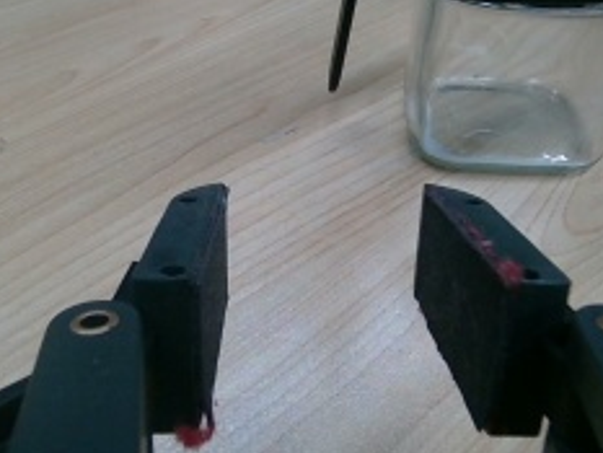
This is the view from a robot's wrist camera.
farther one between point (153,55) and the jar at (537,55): Point (153,55).
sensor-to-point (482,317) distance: 8.2 centimetres.
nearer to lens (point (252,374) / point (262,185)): Point (252,374).
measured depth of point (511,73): 18.5 centimetres.
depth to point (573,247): 18.9 centimetres.
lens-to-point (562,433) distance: 7.4 centimetres.
